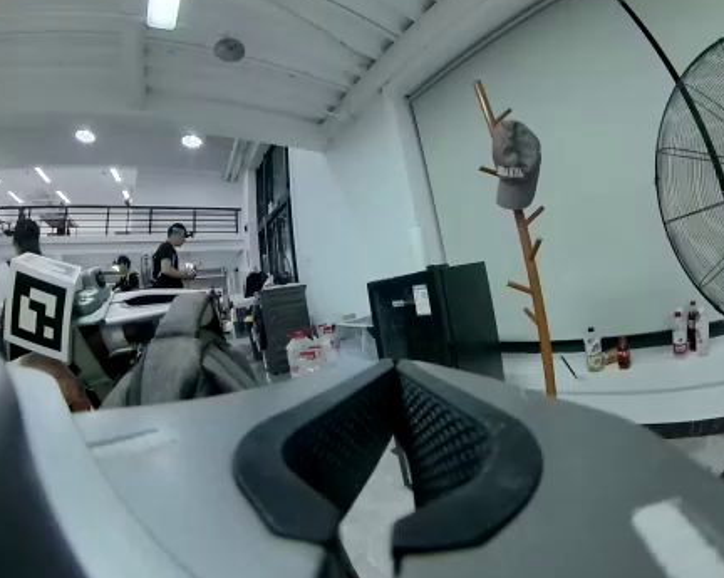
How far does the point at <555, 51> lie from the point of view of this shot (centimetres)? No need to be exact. approximately 80 centimetres
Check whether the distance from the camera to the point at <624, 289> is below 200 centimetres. yes
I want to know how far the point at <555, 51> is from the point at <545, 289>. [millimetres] approximately 1483 millimetres
